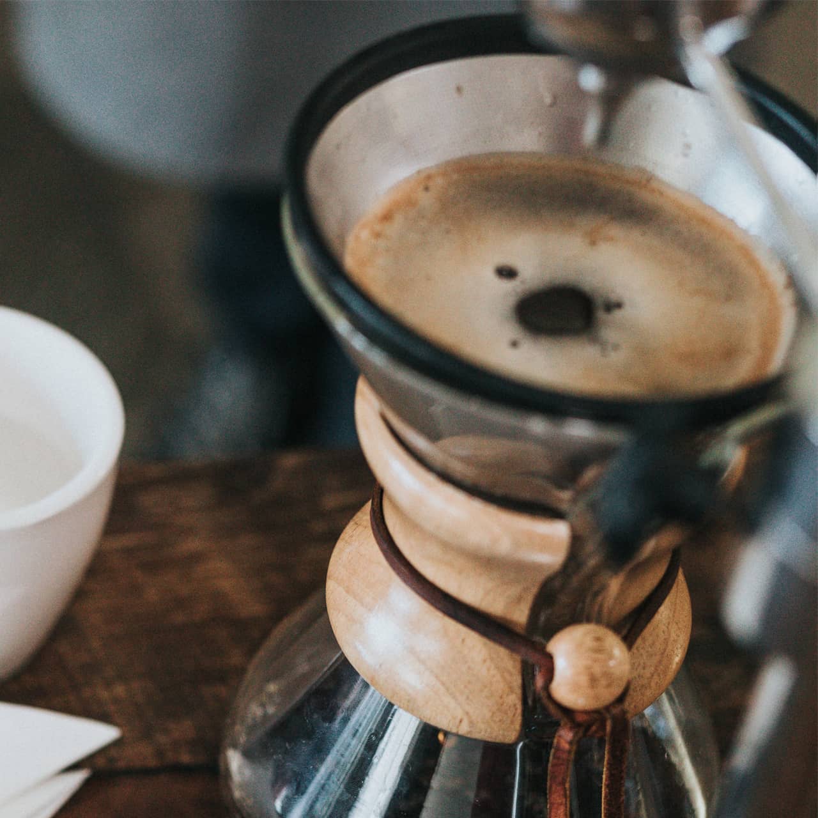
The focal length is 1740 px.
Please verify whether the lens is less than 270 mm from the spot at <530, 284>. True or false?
False.

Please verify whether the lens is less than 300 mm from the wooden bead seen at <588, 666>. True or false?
False.

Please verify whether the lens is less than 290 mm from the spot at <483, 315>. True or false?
False.

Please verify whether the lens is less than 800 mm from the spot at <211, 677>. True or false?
True.

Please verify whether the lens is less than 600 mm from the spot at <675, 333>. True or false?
True.

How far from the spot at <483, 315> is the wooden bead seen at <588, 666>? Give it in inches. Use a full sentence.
The 3D distance between the wooden bead seen at <588, 666> and the spot at <483, 315> comes to 3.4 in.

